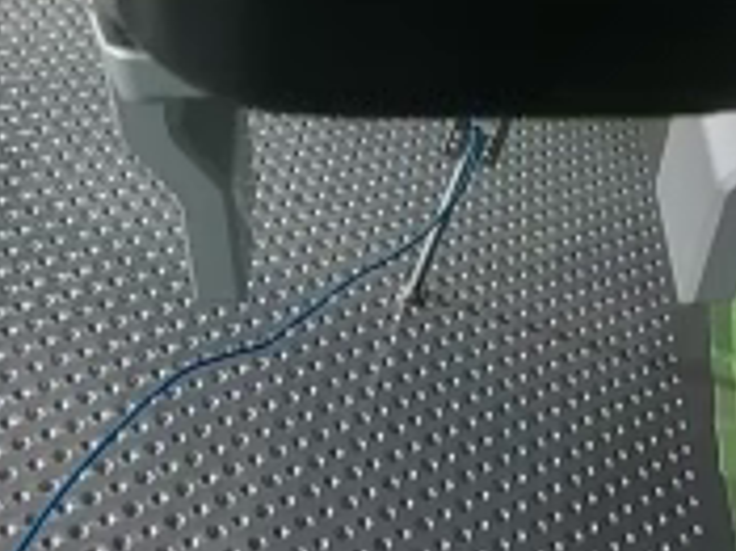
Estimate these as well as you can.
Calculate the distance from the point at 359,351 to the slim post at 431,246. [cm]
7.9 cm

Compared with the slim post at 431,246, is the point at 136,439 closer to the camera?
yes

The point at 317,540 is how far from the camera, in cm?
61.7 cm

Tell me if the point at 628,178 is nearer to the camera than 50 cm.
no

